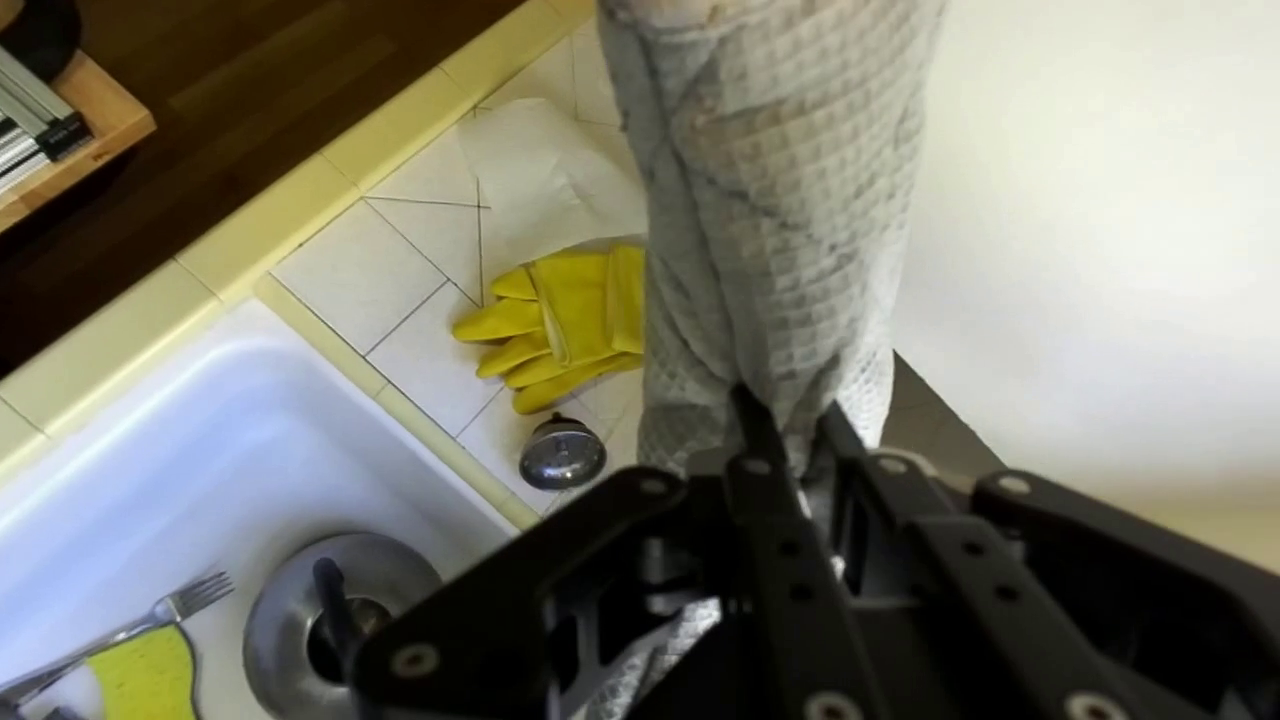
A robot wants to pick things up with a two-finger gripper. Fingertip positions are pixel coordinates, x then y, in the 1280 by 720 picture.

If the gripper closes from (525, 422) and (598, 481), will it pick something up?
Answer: Yes

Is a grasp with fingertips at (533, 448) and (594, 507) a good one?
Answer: No

